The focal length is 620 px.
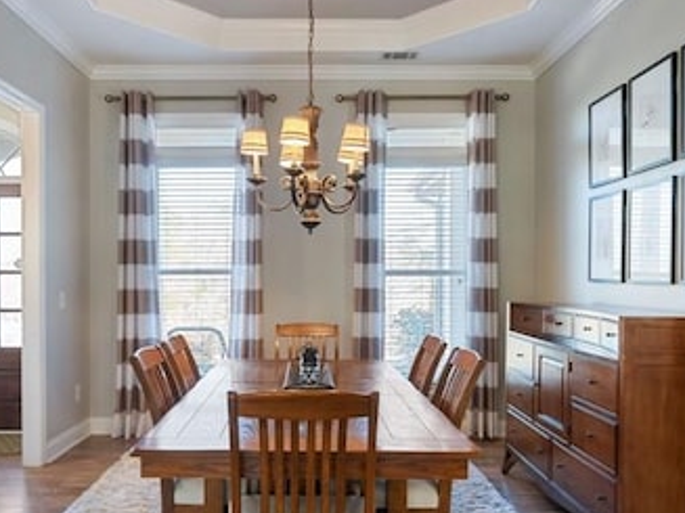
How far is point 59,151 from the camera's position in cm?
439

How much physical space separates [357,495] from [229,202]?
10.4ft

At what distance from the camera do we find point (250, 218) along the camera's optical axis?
15.6 ft

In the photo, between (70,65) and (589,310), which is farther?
(70,65)

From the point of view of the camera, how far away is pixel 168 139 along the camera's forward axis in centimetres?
498

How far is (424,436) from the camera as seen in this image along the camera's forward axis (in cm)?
214

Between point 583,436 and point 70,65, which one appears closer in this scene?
point 583,436

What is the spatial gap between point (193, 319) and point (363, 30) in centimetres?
256

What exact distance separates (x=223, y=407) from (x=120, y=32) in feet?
9.56

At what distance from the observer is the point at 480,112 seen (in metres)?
4.91

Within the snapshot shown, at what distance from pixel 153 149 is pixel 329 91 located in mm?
1455

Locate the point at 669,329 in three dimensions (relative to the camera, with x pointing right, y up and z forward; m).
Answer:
(1.31, -0.30, 2.59)

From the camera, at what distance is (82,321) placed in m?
4.79

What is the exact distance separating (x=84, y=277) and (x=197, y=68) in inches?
74.1

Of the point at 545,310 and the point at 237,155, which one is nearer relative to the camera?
the point at 545,310

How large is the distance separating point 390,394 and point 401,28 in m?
2.86

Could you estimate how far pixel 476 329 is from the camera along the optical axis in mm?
4831

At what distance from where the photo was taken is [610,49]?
386cm

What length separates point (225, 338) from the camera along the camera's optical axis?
195 inches

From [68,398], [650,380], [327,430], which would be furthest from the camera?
[68,398]

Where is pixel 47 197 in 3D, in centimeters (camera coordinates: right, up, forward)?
(-202, 39, 414)

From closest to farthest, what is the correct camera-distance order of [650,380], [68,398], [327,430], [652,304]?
[327,430], [650,380], [652,304], [68,398]

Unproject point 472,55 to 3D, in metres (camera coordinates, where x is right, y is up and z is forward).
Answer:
(0.96, 1.50, 4.78)
